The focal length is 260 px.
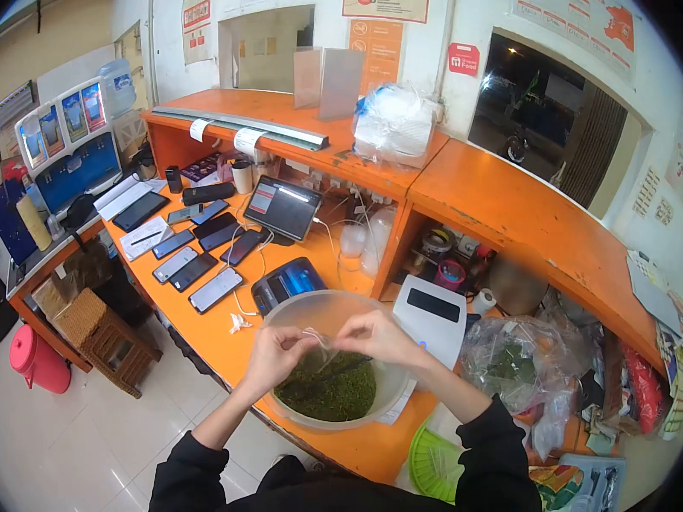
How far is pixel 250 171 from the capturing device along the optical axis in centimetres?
104.5

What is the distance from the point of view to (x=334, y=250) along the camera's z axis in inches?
34.11

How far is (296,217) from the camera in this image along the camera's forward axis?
814mm

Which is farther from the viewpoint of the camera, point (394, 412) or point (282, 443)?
point (282, 443)

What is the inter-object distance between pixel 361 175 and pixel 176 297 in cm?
61.4

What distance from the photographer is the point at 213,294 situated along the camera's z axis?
68.0cm

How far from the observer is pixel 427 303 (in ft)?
1.85

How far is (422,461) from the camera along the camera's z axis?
40.1 cm

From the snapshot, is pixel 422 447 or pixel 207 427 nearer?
pixel 207 427

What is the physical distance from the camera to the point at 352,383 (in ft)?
1.68

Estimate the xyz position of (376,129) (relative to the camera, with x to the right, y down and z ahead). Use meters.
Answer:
(0.066, -0.231, 0.441)

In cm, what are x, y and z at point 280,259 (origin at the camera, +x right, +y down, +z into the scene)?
(-19.3, 1.0, 82.1)

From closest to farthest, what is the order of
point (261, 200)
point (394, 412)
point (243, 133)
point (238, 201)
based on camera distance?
point (394, 412) < point (243, 133) < point (261, 200) < point (238, 201)

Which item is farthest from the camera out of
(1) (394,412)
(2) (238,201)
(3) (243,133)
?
(2) (238,201)

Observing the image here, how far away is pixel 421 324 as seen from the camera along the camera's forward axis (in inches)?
20.89

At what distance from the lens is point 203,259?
2.545 feet

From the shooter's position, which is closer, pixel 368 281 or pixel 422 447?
pixel 422 447

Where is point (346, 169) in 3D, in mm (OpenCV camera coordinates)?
(11, -167, 491)

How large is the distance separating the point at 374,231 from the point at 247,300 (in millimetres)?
391

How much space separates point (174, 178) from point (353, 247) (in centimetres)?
90.4

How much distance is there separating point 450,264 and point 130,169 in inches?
70.03

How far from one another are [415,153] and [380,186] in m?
0.09

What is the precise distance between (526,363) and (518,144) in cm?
522.0
